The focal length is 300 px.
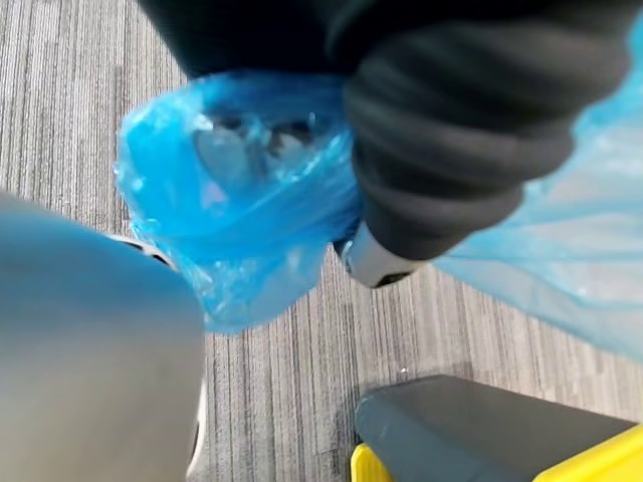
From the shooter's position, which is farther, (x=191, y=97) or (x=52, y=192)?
(x=52, y=192)

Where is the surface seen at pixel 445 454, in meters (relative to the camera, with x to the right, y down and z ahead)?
(0.139, 0.252, 0.371)

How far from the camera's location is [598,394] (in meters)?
0.916

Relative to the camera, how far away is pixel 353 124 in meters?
0.062

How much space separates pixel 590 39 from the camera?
40 millimetres

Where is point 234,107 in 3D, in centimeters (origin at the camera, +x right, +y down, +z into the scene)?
(-2.5, -3.6, 7.8)

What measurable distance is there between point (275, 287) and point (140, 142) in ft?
0.217

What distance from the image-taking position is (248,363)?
0.551 metres

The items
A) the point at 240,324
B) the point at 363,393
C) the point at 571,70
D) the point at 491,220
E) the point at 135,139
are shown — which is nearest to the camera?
the point at 571,70

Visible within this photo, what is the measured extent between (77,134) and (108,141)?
0.043 m

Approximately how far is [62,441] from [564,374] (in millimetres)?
1118

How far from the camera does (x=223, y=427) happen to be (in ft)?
1.721

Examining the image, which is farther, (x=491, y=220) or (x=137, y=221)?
(x=137, y=221)

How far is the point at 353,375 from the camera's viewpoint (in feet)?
2.043

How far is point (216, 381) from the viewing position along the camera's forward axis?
52.8cm

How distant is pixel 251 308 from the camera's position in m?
0.127

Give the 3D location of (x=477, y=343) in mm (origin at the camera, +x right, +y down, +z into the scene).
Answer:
(364, 238, 757)

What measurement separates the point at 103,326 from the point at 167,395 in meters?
0.039

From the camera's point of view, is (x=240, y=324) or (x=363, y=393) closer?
(x=240, y=324)

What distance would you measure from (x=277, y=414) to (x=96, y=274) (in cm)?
52.9

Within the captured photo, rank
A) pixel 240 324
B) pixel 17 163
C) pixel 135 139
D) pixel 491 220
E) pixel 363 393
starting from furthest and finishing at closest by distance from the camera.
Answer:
pixel 363 393 > pixel 17 163 > pixel 240 324 > pixel 135 139 > pixel 491 220

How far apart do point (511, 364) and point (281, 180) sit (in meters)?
0.915

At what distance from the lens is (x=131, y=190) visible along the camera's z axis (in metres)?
0.099
